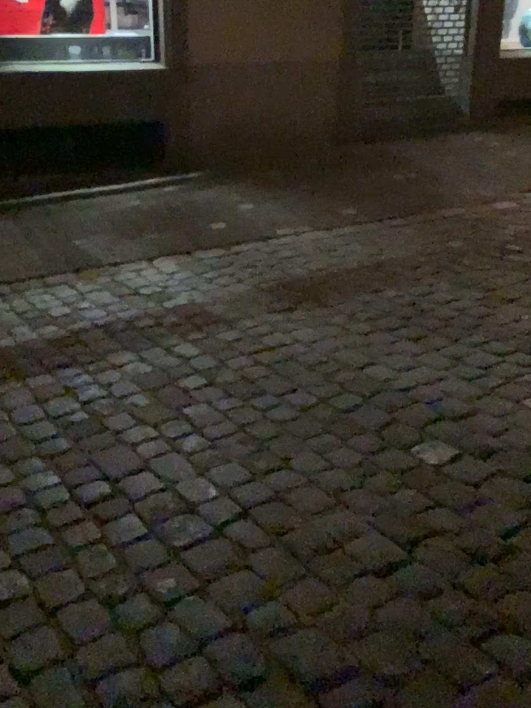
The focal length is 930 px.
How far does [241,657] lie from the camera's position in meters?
2.11

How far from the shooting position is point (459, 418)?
10.5ft

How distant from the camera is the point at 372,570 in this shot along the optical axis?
237 cm

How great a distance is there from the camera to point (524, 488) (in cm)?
270

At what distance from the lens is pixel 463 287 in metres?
4.54

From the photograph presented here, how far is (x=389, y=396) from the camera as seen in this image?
3.40 meters

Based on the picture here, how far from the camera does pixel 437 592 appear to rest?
2267 mm

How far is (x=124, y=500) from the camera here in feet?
9.22

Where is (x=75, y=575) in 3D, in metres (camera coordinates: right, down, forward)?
(-0.49, 0.57, 2.47)

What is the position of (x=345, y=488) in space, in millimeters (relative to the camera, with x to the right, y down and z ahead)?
(239, 393, 2787)

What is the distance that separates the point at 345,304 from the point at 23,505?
2023 mm

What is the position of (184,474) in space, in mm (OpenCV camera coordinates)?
(-250, 372, 2938)

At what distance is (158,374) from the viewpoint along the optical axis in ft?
12.3
